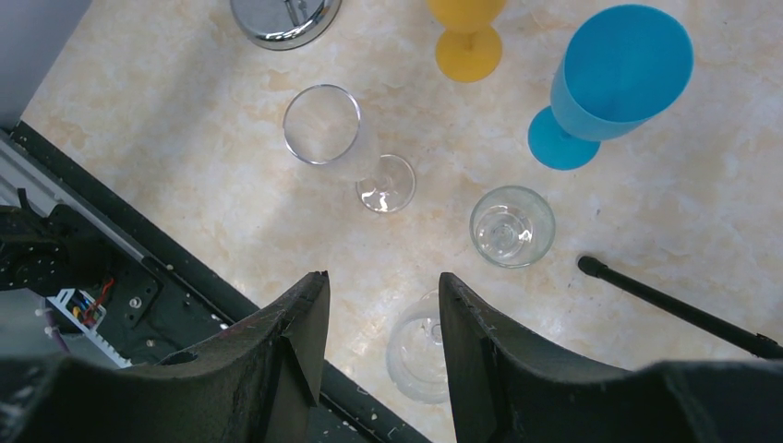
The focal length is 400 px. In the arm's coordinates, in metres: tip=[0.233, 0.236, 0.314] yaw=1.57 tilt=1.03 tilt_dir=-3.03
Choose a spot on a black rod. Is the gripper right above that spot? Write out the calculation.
Black rod: at (759, 345)
Where the gripper would land: (434, 282)
Offset right in the image ≈ 0.226 m
Offset up in the image ≈ -0.042 m
Image right, in the arm's axes = (cos(yaw), sin(yaw)) = (cos(1.57), sin(1.57)) = (0.001, 1.000)
Image up, in the arm's axes = (-sin(yaw), cos(yaw)) = (-1.000, 0.001)
Move = offset right · image right + offset up · image up = 0.226 · (0.001, 1.000) + (-0.042) · (-1.000, 0.001) = (0.042, 0.226) m
Goal = tip + move = (0.233, 0.236) + (0.042, 0.226) = (0.275, 0.462) m
Length of the move = √(0.042² + 0.226²) = 0.230 m
Lined up (within 0.02 m)? 0.230 ≥ 0.02, so no
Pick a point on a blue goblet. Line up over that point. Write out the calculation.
Blue goblet: at (626, 65)
Where the gripper would land: (434, 282)
Offset right in the image ≈ 0.162 m
Offset up in the image ≈ 0.169 m
Image right, in the arm's axes = (cos(yaw), sin(yaw)) = (cos(1.57), sin(1.57)) = (0.001, 1.000)
Image up, in the arm's axes = (-sin(yaw), cos(yaw)) = (-1.000, 0.001)
Move = offset right · image right + offset up · image up = 0.162 · (0.001, 1.000) + 0.169 · (-1.000, 0.001) = (-0.169, 0.162) m
Goal = tip + move = (0.233, 0.236) + (-0.169, 0.162) = (0.064, 0.398) m
Length of the move = √((-0.169)² + 0.162²) = 0.234 m
Lined up to begin with (within 0.02 m)? 0.234 ≥ 0.02, so no
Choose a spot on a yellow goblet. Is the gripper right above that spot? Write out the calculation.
Yellow goblet: at (468, 50)
Where the gripper would land: (434, 282)
Offset right in the image ≈ 0.043 m
Offset up in the image ≈ 0.261 m
Image right, in the arm's axes = (cos(yaw), sin(yaw)) = (cos(1.57), sin(1.57)) = (0.001, 1.000)
Image up, in the arm's axes = (-sin(yaw), cos(yaw)) = (-1.000, 0.001)
Move = offset right · image right + offset up · image up = 0.043 · (0.001, 1.000) + 0.261 · (-1.000, 0.001) = (-0.261, 0.043) m
Goal = tip + move = (0.233, 0.236) + (-0.261, 0.043) = (-0.028, 0.279) m
Length of the move = √((-0.261)² + 0.043²) = 0.265 m
Lined up (within 0.02 m)? 0.265 ≥ 0.02, so no
